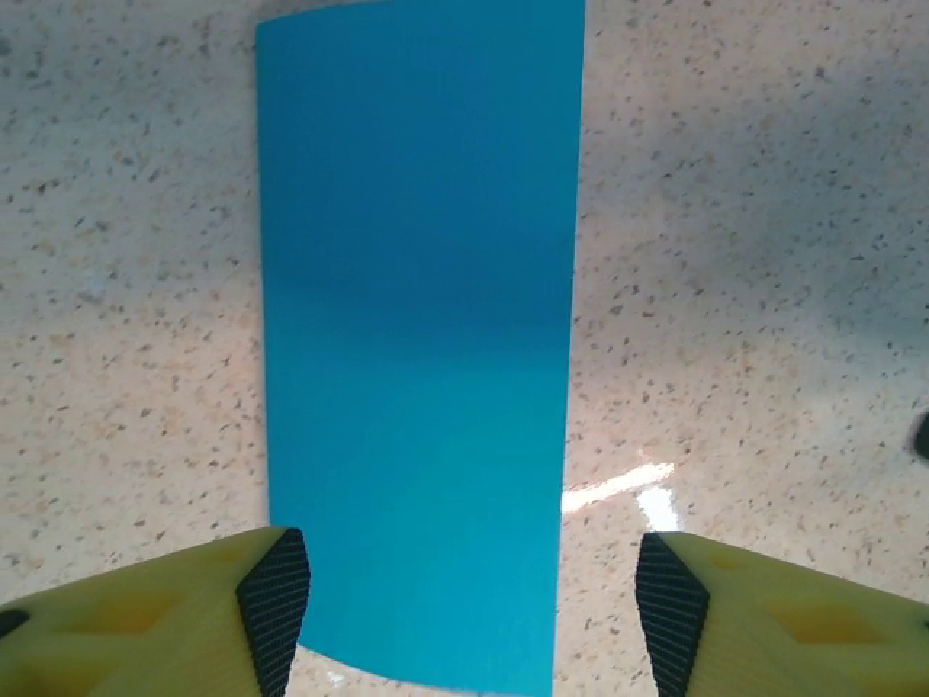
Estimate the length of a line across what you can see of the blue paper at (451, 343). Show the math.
True size ~ 10.0 cm
Opposite edges: (266, 336), (568, 348)
Size in pixels = sqrt((568 - 266)**2 + (348 - 336)**2) = 302 px
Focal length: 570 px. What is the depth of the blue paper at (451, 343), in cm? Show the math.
Depth = focal length * true size / size in pixels = 570 * 10.0 / 302 = 18.9 cm
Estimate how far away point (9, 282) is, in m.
0.169
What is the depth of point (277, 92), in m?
0.171
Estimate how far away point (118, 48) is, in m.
0.164
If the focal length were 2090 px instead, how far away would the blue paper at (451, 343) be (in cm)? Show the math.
Depth = focal length * true size / size in pixels = 2090 * 10.0 / 302 = 69.2 cm
